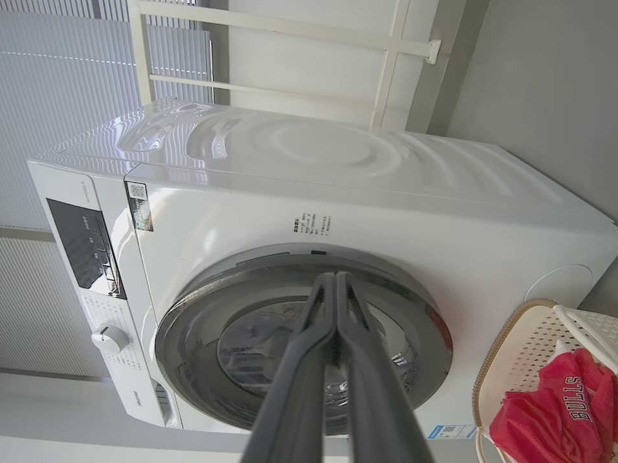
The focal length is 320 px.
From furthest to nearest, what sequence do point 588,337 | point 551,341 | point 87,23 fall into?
point 87,23, point 551,341, point 588,337

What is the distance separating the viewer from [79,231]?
1.474 ft

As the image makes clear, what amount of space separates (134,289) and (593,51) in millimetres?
875

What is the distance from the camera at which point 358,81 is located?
1.151 metres

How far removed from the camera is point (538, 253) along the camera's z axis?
414mm

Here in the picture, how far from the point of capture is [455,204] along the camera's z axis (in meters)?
0.411

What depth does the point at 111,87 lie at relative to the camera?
1122mm

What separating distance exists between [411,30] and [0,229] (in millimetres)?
1850

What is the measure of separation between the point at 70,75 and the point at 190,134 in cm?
93.2

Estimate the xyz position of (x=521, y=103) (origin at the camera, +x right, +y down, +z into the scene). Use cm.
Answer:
(50.9, -30.8, 72.1)

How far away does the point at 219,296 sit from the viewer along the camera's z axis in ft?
1.380

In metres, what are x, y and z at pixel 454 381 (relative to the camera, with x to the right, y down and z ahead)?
(0.270, 0.281, 0.570)

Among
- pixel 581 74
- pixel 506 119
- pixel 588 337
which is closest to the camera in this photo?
pixel 588 337

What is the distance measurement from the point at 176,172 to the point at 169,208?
0.160 ft

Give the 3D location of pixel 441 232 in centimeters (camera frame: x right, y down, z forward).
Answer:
(17.4, 0.2, 40.5)

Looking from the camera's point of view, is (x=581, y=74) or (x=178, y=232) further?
(x=581, y=74)

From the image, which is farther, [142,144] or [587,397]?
[142,144]

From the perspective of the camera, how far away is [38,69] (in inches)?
42.75

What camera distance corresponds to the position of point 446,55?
39.74 inches

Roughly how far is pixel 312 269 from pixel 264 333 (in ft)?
0.649

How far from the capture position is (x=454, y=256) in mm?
425

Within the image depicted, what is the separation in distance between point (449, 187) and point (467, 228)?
7.3 cm

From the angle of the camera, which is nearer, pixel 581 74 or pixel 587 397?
pixel 587 397
